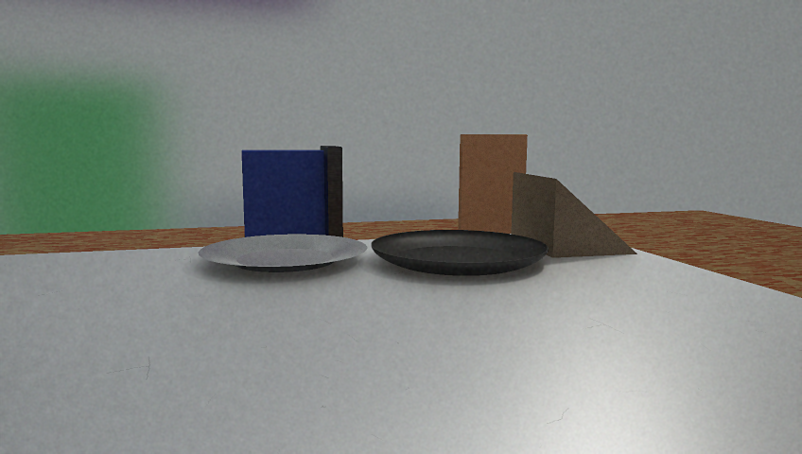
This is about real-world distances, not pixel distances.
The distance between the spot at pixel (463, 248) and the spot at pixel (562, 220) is 14.3cm.
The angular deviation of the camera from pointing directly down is 81 degrees.
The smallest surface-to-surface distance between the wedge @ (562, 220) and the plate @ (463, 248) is 1.6cm.
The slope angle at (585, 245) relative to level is 90 degrees.
